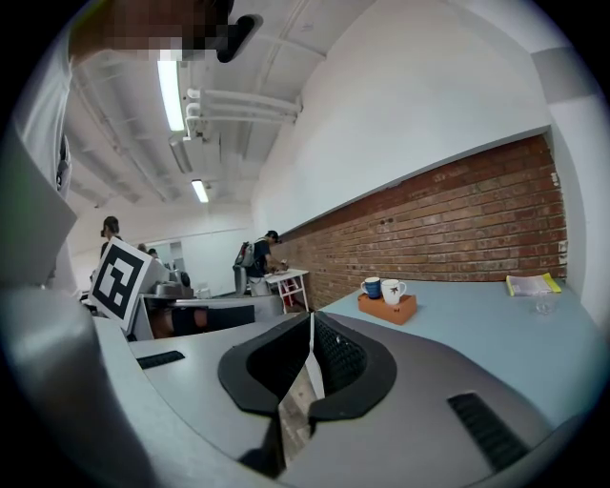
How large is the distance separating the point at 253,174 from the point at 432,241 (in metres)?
3.74

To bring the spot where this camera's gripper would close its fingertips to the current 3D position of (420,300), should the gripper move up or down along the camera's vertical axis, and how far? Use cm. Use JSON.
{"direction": "down", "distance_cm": 23.5}

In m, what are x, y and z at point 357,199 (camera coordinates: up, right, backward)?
(0.340, 0.363, -1.076)

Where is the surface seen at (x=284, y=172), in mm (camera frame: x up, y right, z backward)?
(1057, -408, -2029)

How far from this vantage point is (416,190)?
2.466 feet

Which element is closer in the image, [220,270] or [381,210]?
[381,210]

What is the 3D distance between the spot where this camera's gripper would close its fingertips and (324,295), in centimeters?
186.8

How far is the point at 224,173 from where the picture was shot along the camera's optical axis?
2921 mm

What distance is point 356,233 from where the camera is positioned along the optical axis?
1.24 m

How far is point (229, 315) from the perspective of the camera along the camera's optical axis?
4.38 inches

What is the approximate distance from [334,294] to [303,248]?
0.82 metres

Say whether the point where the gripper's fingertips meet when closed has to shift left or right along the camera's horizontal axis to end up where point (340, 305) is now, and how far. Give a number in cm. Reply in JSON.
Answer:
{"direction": "right", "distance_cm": 17.5}

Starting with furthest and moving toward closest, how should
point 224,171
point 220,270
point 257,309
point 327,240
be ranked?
point 220,270 > point 224,171 > point 327,240 > point 257,309

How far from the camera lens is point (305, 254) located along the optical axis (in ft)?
6.92

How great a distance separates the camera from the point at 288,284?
2.11 metres

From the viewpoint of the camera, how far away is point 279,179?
2.23 m

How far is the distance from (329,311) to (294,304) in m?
2.11

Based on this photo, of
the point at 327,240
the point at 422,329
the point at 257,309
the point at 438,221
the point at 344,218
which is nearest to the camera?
the point at 257,309

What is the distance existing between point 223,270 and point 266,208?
8.158ft

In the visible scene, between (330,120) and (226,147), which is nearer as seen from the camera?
(330,120)

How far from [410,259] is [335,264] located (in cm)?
80.6

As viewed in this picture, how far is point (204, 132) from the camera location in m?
1.42

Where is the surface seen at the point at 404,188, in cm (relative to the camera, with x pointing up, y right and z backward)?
(35.8, 60.6, -81.4)

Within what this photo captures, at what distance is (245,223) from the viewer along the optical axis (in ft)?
14.66

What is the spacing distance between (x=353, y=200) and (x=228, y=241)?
13.954ft

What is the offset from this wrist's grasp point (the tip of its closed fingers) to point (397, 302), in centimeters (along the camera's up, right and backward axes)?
(-19.3, 36.3, -41.4)

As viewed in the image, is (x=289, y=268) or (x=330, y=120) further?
(x=289, y=268)
